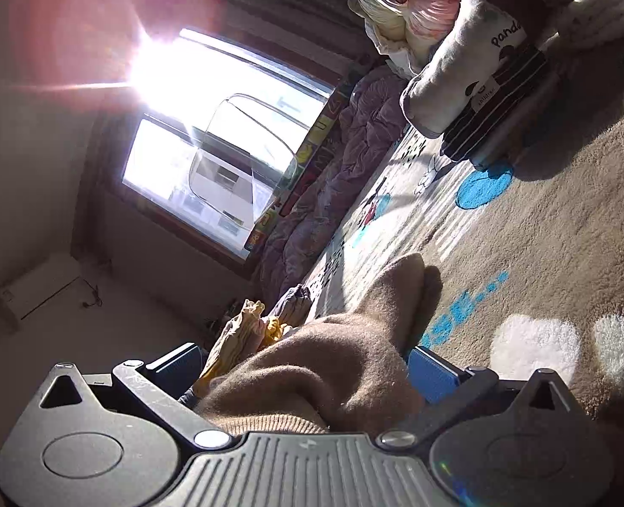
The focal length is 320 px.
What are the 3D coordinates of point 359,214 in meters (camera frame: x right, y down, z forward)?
(0.179, -0.150, 1.196)

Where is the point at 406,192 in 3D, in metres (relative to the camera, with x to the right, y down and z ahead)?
(0.208, -0.135, 0.671)

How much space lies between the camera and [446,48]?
28.4cm

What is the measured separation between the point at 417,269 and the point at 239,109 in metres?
1.93

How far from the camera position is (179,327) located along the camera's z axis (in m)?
2.50

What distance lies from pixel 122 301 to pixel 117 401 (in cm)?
284.6

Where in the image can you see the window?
(206, 154)

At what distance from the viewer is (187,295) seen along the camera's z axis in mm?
2526

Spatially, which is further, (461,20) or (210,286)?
(210,286)

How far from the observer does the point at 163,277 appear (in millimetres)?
2513

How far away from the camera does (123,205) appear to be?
7.714 ft

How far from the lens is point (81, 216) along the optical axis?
7.572ft

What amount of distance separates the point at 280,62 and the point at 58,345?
2494mm

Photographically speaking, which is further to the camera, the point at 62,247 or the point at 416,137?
the point at 62,247

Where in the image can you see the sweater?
(331,358)

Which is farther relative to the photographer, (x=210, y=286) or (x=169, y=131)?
(x=210, y=286)

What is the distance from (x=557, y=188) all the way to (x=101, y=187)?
3.00 m

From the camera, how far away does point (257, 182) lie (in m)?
2.12

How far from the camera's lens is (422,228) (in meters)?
0.46

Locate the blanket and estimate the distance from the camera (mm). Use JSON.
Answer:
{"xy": [544, 247], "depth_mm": 189}
